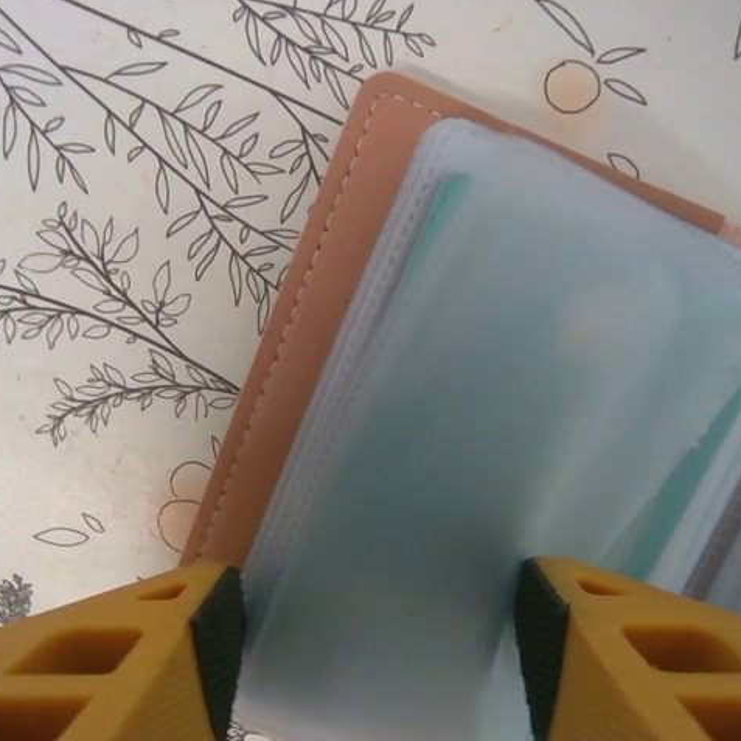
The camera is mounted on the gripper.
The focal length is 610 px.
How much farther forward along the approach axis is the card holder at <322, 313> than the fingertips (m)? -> roughly 0.02 meters
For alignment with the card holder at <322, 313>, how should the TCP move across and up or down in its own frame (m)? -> left: 0.01 meters / up: 0.04 meters
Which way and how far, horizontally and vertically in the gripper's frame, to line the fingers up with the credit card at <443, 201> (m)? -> right: 0.01 meters / up: 0.05 meters
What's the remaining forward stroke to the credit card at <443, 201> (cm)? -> roughly 2 centimeters
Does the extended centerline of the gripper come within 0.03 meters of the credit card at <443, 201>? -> nope
